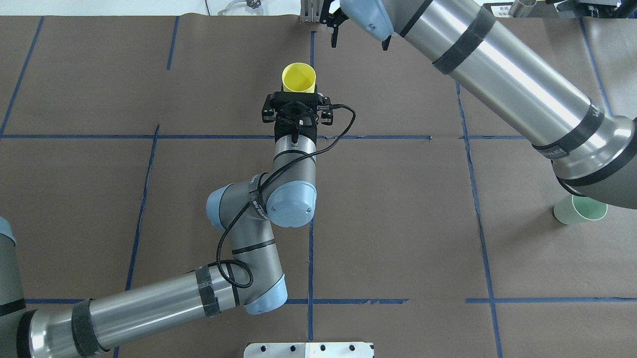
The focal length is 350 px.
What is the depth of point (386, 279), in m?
0.773
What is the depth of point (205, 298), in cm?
53.4
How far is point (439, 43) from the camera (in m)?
0.388
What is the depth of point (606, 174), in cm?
38.8
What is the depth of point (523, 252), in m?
0.796
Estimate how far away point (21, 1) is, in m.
1.188
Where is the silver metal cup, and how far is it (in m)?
(519, 8), 1.074 m
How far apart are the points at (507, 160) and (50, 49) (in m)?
1.285
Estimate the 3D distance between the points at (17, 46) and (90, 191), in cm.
52.7
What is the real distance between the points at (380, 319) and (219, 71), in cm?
75.9
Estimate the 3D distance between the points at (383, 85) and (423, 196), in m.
0.329
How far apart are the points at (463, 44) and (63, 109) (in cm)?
99.6
